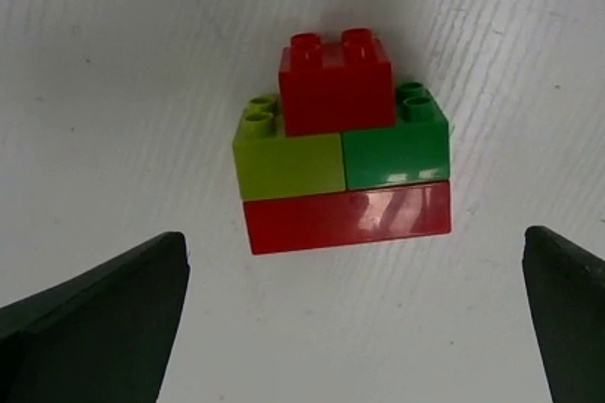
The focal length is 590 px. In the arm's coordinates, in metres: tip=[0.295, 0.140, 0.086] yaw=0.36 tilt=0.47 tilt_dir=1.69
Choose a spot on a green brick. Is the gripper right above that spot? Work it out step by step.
Green brick: pixel (278, 164)
Going straight down, the gripper lands at: (346, 192)
Offset right in the picture: about -0.019 m
Offset up in the picture: about 0.009 m
Picture right, in the arm's axes = (cos(yaw), sin(yaw)) = (cos(0.36), sin(0.36)) = (0.936, 0.352)
Picture up, in the arm's axes = (-sin(yaw), cos(yaw)) = (-0.352, 0.936)
Move = offset right * picture right + offset up * picture up = -0.019 * (0.936, 0.352) + 0.009 * (-0.352, 0.936) = (-0.021, 0.002) m
Goal = tip + move = (0.295, 0.140) + (-0.021, 0.002) = (0.274, 0.142) m
Length of the move = sqrt((-0.021)^2 + 0.002^2) = 0.021 m
Lined up (within 0.02 m)? 0.021 >= 0.02, so no
